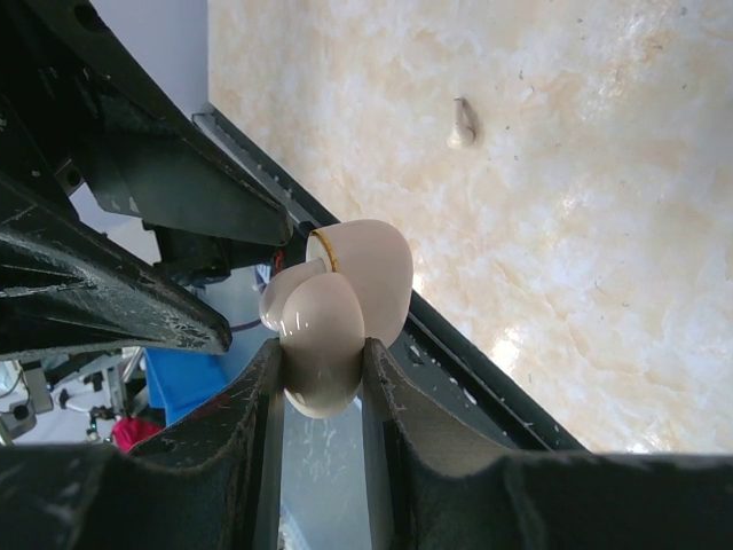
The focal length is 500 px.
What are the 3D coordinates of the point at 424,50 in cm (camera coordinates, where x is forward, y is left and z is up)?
(34.4, -4.0, 15.4)

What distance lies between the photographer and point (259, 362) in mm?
117

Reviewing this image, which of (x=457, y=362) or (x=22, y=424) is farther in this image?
(x=22, y=424)

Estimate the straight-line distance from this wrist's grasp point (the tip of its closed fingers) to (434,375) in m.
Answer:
0.27

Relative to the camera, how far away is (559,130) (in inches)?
10.78

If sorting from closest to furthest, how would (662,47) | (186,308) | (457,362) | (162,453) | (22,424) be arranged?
(162,453) < (186,308) < (662,47) < (457,362) < (22,424)

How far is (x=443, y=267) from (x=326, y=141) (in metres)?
0.18

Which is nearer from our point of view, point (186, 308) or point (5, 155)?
point (186, 308)

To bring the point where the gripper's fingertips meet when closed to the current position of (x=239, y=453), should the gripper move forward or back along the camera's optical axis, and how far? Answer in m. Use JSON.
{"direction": "back", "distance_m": 0.079}

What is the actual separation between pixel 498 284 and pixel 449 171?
85mm

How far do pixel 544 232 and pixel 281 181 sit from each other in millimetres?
355

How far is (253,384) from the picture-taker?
0.10 metres

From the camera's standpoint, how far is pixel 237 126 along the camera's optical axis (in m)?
0.64

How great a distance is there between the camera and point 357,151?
43.2cm

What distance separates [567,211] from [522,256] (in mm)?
41

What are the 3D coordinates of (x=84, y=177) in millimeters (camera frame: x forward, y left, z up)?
(161, 95, 33)

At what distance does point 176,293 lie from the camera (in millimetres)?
117

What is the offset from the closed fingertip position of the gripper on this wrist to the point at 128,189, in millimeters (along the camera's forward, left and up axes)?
(10, 66, 50)

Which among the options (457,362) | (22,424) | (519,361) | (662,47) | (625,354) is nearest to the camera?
(662,47)

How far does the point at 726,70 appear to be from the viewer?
209 millimetres

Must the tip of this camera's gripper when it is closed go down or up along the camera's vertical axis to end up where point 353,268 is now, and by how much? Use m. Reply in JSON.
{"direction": "up", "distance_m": 0.023}

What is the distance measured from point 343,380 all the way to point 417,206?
269mm

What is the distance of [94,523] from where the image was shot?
0.03m

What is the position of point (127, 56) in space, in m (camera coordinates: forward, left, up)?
(0.137, 0.068, 0.062)

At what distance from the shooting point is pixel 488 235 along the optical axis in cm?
33.0

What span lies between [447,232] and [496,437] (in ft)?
0.50

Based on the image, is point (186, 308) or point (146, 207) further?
point (146, 207)
